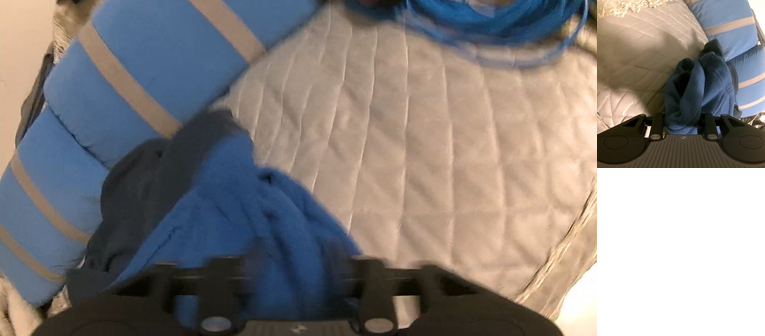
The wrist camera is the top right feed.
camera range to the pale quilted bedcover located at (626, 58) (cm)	14
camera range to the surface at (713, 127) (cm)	7
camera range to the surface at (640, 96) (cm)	15
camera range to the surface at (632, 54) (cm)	15
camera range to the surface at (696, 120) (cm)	9
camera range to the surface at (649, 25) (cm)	19
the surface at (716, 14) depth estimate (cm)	34
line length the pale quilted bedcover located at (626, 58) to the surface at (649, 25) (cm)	11
